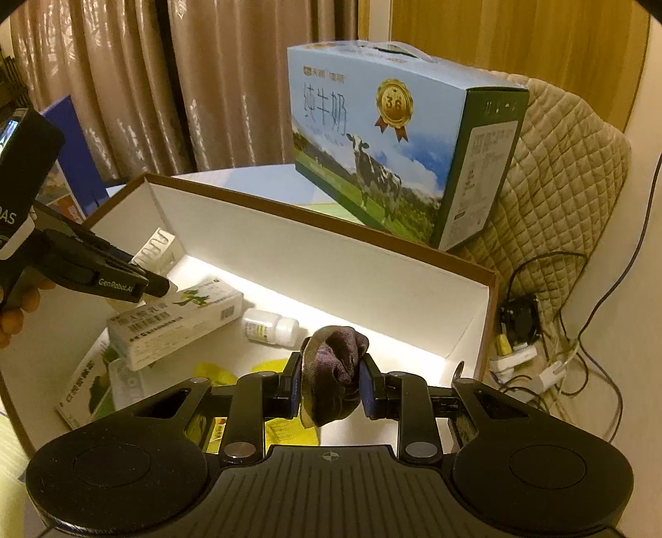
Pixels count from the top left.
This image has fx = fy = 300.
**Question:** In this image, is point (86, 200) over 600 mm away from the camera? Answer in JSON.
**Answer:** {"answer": false}

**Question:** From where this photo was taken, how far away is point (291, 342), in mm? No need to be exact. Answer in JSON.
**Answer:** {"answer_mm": 271}

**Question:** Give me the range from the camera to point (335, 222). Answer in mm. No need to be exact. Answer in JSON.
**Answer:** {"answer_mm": 212}

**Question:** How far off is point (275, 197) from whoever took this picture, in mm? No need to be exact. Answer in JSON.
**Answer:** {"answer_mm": 434}

